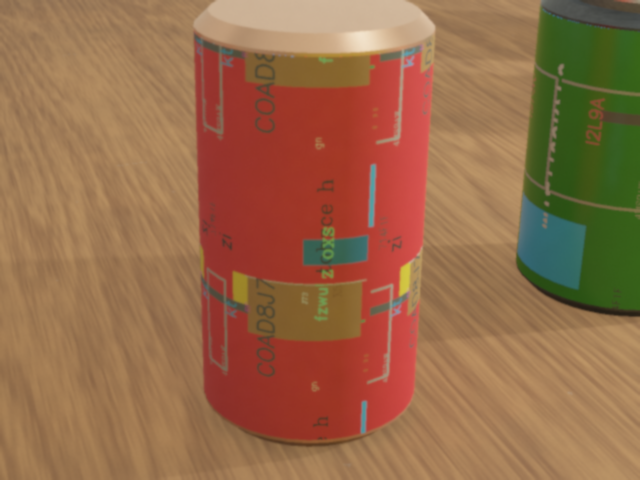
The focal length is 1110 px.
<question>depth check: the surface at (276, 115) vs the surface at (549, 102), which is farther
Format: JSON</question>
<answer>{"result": "surface at (549, 102)"}</answer>
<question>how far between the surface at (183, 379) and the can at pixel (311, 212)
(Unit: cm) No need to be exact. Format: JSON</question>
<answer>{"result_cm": 10}</answer>
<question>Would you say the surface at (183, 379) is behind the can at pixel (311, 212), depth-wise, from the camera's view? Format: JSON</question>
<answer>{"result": true}</answer>
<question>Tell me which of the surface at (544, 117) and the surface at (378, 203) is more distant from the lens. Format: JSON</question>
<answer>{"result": "surface at (544, 117)"}</answer>
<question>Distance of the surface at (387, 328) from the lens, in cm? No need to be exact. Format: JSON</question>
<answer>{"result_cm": 31}</answer>
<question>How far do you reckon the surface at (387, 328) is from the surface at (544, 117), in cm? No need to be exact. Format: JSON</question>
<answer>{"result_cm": 12}</answer>
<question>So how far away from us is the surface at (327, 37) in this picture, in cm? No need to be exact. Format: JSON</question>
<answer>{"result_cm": 28}</answer>
